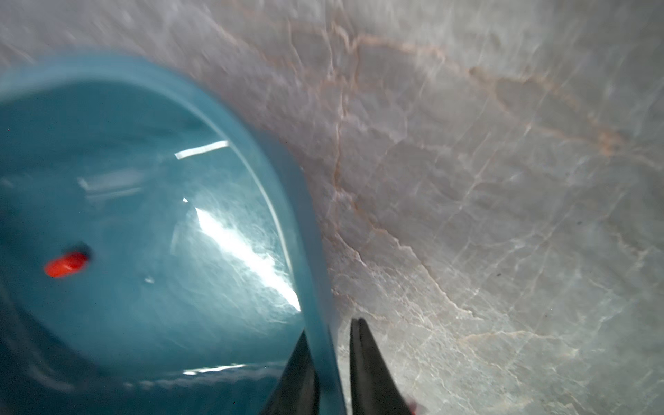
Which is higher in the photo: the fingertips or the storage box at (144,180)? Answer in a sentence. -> In the photo, the storage box at (144,180) appears higher than the fingertips.
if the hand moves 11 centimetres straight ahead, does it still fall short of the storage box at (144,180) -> No
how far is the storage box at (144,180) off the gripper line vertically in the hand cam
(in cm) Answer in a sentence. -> Aligning the fingers with the storage box at (144,180), as seen in the wrist camera, takes a vertical move of 4.2 centimetres up.
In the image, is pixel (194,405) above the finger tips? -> No.
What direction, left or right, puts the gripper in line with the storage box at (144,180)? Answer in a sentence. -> The storage box at (144,180) is positioned to the gripper's left.
